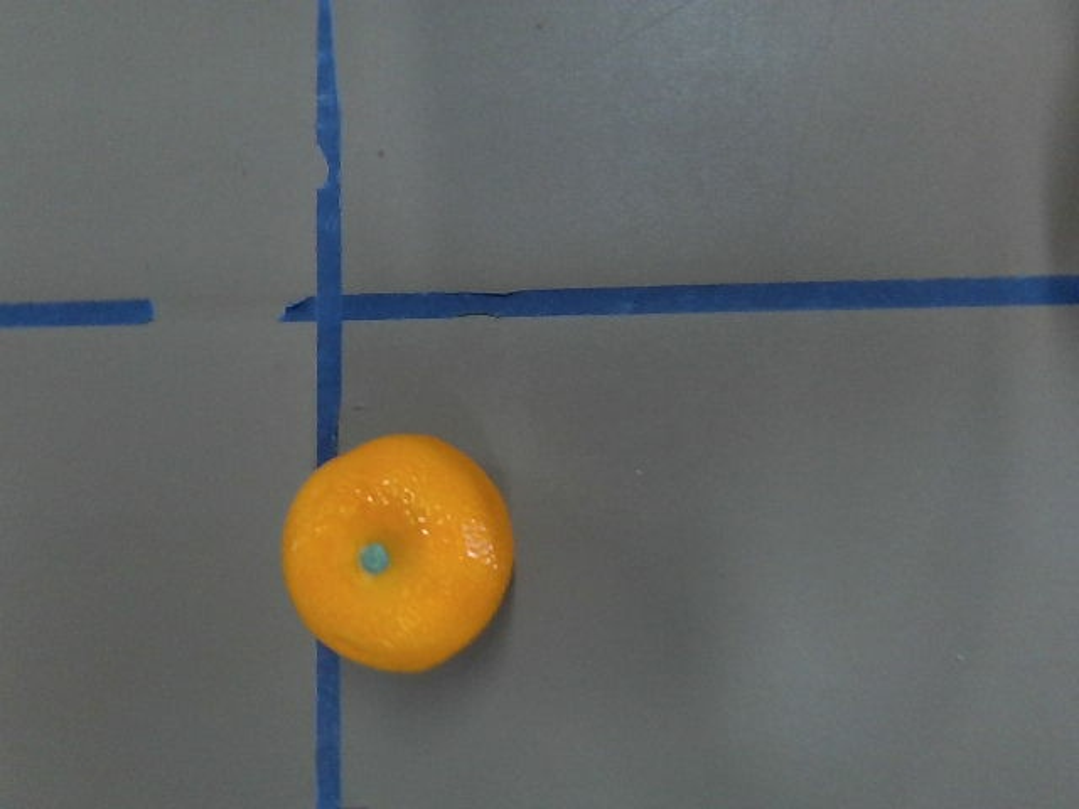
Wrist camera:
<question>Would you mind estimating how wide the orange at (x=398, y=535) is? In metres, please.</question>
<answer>0.074 metres</answer>
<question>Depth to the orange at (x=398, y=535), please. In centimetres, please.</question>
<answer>23.6 centimetres</answer>
